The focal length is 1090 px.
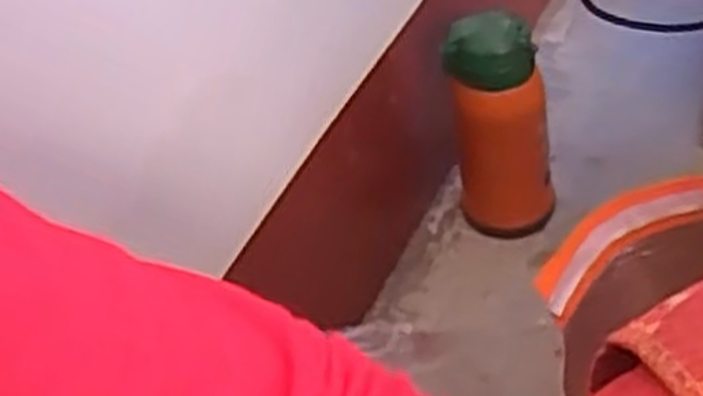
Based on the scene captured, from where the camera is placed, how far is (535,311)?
0.875 metres

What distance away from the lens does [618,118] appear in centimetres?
101.3

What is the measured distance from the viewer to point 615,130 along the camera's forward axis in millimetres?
1007

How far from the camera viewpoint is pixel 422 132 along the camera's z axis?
919mm

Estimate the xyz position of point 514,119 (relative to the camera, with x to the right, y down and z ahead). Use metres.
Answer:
(0.130, -0.062, 0.863)

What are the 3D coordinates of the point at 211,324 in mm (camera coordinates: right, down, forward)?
(-36, 33, 296)

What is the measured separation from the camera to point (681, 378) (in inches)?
13.45

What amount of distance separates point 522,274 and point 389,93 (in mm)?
196

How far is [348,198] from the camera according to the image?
833mm

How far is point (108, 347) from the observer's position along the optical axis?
258mm

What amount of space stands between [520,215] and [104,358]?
737mm

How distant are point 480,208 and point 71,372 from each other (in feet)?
2.455

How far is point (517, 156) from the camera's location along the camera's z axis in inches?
36.55

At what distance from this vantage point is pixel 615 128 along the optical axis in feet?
3.306

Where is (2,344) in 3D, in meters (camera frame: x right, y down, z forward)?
(-0.069, 0.029, 0.231)
